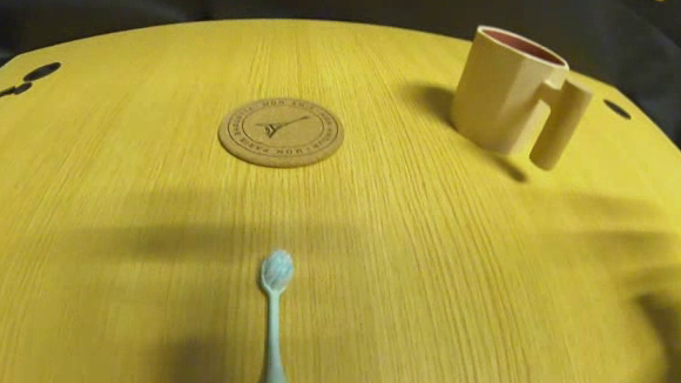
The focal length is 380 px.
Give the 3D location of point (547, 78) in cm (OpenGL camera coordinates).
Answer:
(15.0, 10.0, -23.3)

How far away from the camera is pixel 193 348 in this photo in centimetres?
14.0

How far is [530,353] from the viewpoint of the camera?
0.163 m

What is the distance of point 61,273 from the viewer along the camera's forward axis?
0.510 feet

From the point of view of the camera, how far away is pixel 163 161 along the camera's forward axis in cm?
23.4

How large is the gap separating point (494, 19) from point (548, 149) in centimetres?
38.6

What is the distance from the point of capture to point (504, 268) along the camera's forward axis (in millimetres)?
204

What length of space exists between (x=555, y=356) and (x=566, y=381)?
0.017m

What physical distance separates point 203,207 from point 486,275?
167 millimetres

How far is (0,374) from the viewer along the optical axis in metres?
0.104

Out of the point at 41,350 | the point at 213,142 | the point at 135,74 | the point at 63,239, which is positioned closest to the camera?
the point at 41,350

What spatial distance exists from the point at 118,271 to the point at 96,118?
189 mm

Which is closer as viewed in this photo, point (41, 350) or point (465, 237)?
point (41, 350)

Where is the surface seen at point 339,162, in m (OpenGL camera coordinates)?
(0.000, 0.022, -0.254)

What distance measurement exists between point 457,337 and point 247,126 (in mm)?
213

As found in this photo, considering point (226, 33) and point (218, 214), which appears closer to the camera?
point (218, 214)

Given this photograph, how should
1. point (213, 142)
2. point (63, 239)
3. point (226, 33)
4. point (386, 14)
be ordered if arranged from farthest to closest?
1. point (386, 14)
2. point (226, 33)
3. point (213, 142)
4. point (63, 239)

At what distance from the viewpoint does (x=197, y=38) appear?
1.423ft

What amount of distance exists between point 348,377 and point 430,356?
4.1cm

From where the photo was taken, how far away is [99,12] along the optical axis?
40.8cm

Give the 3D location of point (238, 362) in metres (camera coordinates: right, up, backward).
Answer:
(-0.042, -0.081, -0.139)

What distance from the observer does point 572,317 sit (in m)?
0.185

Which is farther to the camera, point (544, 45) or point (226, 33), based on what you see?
point (544, 45)
